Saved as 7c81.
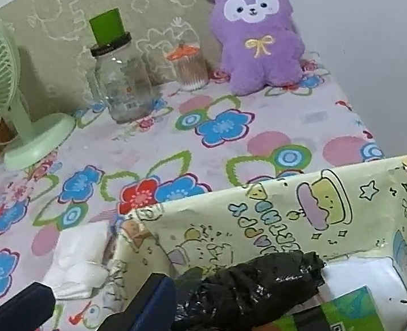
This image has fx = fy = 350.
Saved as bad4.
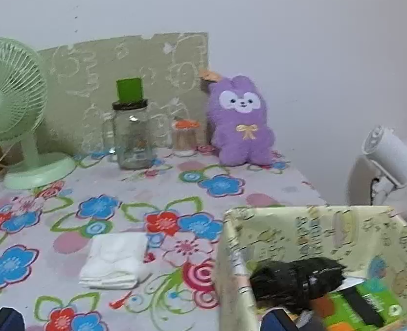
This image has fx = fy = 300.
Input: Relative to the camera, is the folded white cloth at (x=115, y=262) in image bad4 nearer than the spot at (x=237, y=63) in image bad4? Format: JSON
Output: {"result": true}
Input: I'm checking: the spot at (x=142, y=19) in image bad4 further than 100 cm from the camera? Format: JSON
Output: {"result": false}
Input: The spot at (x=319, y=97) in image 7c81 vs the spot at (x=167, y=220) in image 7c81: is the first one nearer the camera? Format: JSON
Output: {"result": false}
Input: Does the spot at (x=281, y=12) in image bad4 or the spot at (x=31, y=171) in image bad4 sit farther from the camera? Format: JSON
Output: {"result": "spot at (x=281, y=12) in image bad4"}
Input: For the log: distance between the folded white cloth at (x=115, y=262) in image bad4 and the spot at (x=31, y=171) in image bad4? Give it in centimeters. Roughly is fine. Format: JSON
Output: {"result_cm": 40}
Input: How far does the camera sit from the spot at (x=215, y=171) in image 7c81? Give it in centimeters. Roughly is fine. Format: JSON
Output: {"result_cm": 41}
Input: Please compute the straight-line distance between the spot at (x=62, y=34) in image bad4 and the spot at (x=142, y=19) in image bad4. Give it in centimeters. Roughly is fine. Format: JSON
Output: {"result_cm": 19}
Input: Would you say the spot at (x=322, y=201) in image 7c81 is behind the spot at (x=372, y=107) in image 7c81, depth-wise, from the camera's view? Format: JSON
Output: {"result": false}
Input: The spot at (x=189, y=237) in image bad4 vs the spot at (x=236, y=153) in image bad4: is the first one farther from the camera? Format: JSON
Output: {"result": false}
